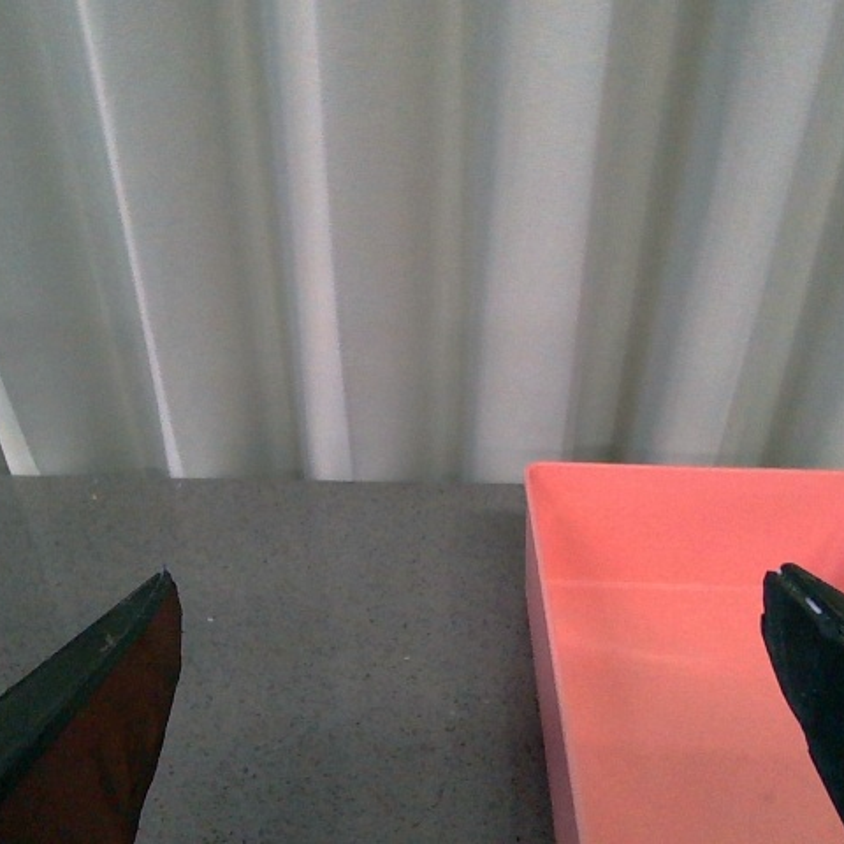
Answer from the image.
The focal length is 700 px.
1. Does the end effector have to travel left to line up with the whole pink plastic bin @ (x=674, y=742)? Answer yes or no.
No.
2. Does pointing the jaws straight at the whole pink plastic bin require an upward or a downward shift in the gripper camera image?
down
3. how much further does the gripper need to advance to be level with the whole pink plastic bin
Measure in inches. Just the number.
7.5
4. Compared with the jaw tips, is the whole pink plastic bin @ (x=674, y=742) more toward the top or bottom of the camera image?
Bottom.
